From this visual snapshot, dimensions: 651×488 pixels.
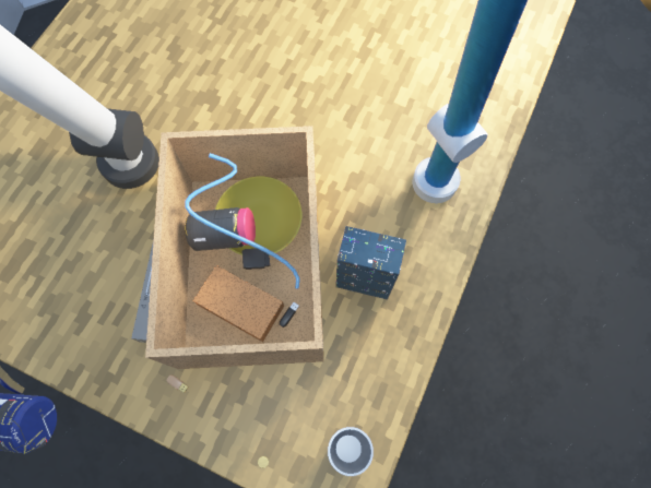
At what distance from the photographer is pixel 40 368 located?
906 millimetres

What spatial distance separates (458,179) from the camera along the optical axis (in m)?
0.99

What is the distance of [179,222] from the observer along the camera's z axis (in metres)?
0.92

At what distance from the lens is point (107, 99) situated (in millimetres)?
1096

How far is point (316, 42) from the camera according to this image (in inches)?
45.03

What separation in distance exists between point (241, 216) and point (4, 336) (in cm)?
49.3

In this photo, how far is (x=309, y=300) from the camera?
0.94 metres

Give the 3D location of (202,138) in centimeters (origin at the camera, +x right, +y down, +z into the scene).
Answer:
(-21.1, -18.2, 87.3)

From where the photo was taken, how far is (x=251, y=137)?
0.88m

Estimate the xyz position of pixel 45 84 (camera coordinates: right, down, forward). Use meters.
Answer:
(-0.378, -0.215, 0.687)

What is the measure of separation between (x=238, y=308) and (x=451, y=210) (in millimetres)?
455

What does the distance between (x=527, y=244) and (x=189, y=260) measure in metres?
1.18

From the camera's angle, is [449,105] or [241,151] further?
[241,151]

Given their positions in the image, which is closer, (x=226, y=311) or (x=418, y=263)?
(x=226, y=311)

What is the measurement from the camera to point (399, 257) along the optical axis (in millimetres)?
792

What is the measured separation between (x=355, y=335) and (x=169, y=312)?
0.33 m

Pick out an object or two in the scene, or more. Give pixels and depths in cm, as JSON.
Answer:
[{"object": "cup", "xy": [351, 451], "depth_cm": 85.1}, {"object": "plug", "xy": [255, 259], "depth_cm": 91.3}, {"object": "jar", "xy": [224, 221], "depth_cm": 87.1}, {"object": "box", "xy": [239, 302], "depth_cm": 90.0}]

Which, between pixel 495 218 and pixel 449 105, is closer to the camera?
pixel 449 105
